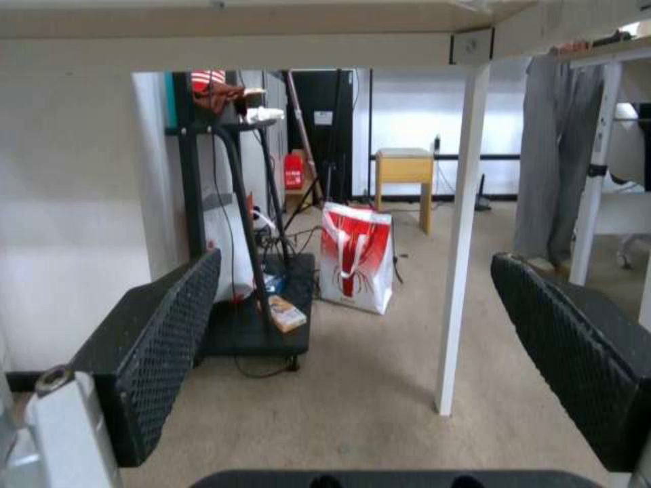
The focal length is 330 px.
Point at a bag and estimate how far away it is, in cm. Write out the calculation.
Pixel: (356, 273)
Opposite edges: (321, 256), (392, 260)
Apparent size = √((392 − 321)² + (260 − 256)²) = 71 px
Physical size ≈ 29.1 cm
Depth = focal length × physical size ÷ apparent size = 330 × 29.1 ÷ 71 = 135.3 cm
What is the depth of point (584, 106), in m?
1.438
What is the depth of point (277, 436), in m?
0.836
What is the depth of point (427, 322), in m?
1.289
